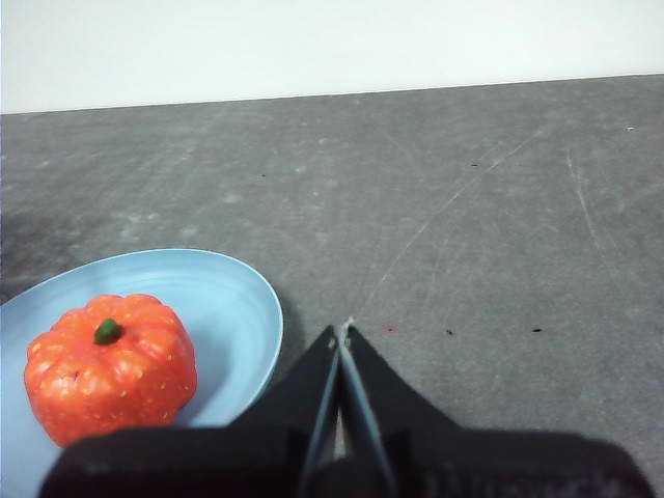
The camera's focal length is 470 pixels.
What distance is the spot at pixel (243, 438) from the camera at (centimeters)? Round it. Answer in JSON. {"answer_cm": 6}
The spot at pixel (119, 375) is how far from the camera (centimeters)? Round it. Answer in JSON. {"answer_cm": 21}
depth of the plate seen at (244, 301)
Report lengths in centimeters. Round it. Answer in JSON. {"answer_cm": 32}
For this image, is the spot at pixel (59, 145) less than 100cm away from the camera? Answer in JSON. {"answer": true}
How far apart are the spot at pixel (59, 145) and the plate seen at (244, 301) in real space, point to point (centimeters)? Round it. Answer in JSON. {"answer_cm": 47}
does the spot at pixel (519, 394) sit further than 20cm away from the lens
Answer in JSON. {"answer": true}
